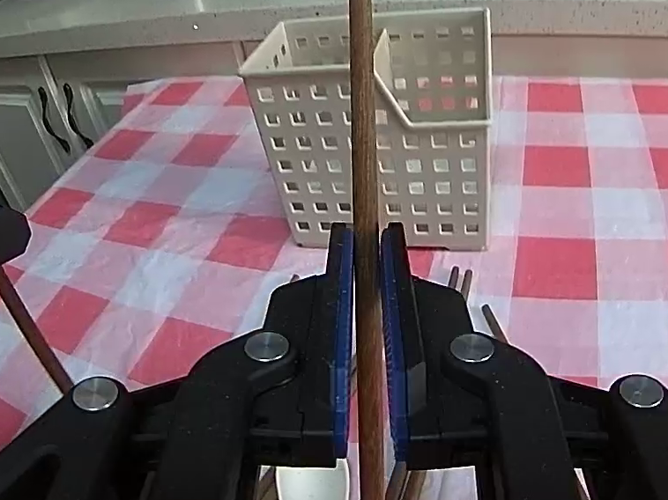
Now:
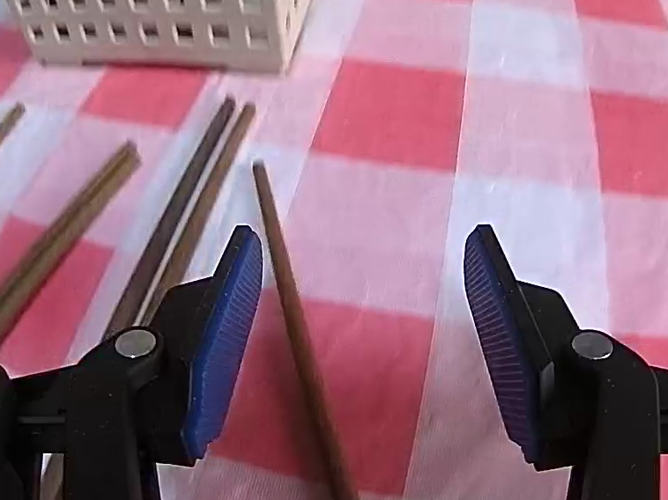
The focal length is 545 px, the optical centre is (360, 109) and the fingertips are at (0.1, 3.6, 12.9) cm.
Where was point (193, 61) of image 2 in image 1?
[423, 244]
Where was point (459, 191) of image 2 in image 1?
[601, 310]
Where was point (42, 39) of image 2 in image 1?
[307, 229]
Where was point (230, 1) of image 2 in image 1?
[457, 209]
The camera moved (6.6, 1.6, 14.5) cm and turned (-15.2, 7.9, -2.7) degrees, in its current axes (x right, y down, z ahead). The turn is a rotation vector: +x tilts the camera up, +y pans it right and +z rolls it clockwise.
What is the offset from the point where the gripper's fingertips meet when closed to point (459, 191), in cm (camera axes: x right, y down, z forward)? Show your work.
Match in image 1: (601, 310)
Lens distortion: too large to triangulate
Depth ≈ 19.4 cm
Right of the camera = (x - centre x) × depth / focal length = (459 - 360) × 19.4 / 545 = 3.5 cm
Down from the camera = (y - centre y) × depth / focal length = (191 - 109) × 19.4 / 545 = 2.9 cm
From the fingertips = (right, down, depth) - fingertips = (3.5, 2.9, 19.4) - (0.1, 3.6, 12.9) = (3.4, -0.7, 6.5) cm
Between the fingers? no
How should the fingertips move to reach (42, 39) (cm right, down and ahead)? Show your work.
Match in image 1: (307, 229)
Lens distortion: too large to triangulate
Depth ≈ 23.9 cm
Right of the camera ≈ -16.0 cm
Down from the camera ≈ -3.5 cm
From the fingertips = (right, down, depth) - fingertips = (-16.0, -3.5, 23.9) - (0.1, 3.6, 12.9) = (-16.1, -7.1, 11.0) cm
Between the fingers? no
